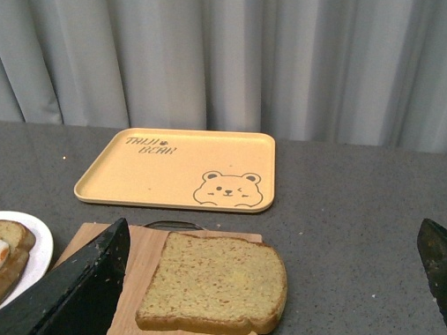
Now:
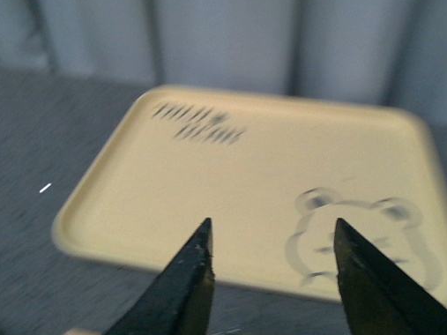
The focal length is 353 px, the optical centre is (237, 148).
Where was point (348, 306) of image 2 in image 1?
on the gripper
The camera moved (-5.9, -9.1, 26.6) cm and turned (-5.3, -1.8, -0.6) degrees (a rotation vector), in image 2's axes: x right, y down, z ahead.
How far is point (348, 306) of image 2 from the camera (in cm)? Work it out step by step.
Match in image 1: it moves with the camera, so can't triangulate
Depth ≈ 8.6 cm
